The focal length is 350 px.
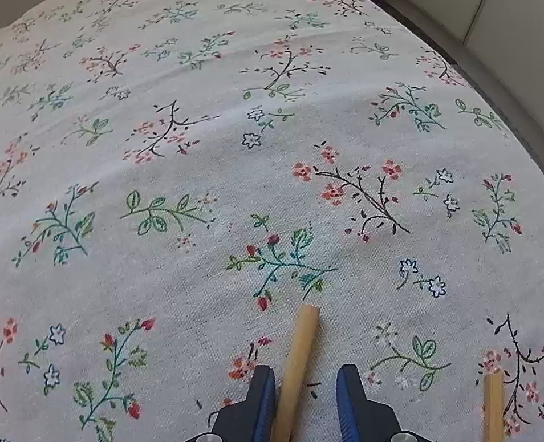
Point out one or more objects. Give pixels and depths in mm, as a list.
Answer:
- desk (192, 142): 176 mm

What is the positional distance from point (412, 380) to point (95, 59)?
0.989 feet

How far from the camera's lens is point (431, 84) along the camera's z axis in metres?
0.210

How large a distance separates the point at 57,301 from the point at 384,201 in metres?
0.156

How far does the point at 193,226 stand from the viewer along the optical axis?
0.152 m

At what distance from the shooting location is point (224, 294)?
137 millimetres

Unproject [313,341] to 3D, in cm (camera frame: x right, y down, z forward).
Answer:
(1.5, 4.6, 12.7)

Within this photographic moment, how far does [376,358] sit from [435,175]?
102 millimetres

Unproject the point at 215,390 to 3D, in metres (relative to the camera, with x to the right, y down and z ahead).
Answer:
(-0.022, 0.061, 0.117)

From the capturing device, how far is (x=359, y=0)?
0.278 metres

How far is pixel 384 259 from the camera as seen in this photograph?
145mm

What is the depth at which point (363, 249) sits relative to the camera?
0.147 m

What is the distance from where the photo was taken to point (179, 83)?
209 millimetres

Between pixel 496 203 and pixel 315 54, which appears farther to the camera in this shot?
pixel 315 54

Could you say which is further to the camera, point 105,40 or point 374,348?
point 105,40

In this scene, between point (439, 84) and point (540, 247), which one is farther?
point (439, 84)

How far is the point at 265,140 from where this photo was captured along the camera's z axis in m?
0.177
